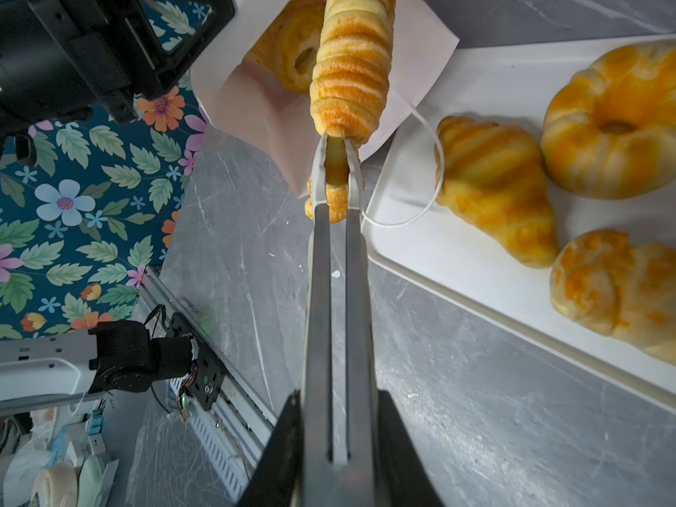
- measured depth of the spot at pixel x=478, y=388: 24.4cm.
- farther one between the spot at pixel x=124, y=489 and the spot at pixel x=258, y=322: The spot at pixel x=124, y=489.
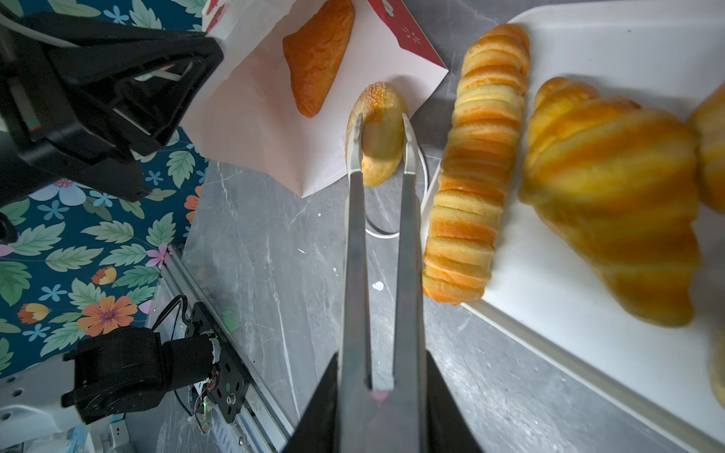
- measured depth of the spot at pixel x=417, y=106: 25.9cm.
- farther one between the spot at pixel x=511, y=216 and the spot at pixel x=583, y=313: The spot at pixel x=511, y=216.
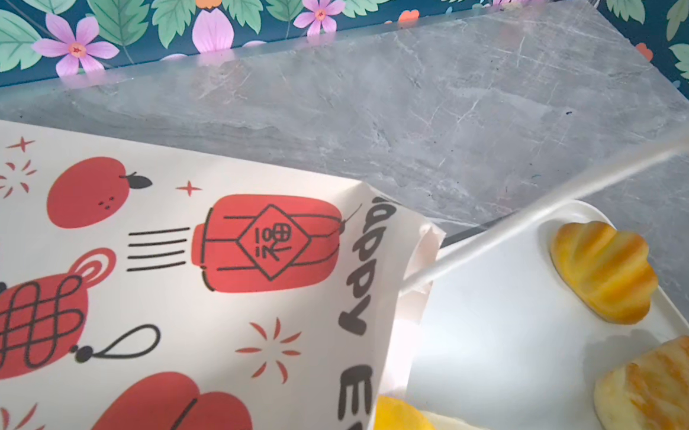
- measured depth of the spot at pixel x=164, y=66: 40.9cm.
- farther one between the spot at pixel x=93, y=23 and the spot at pixel x=673, y=425: The spot at pixel x=93, y=23.
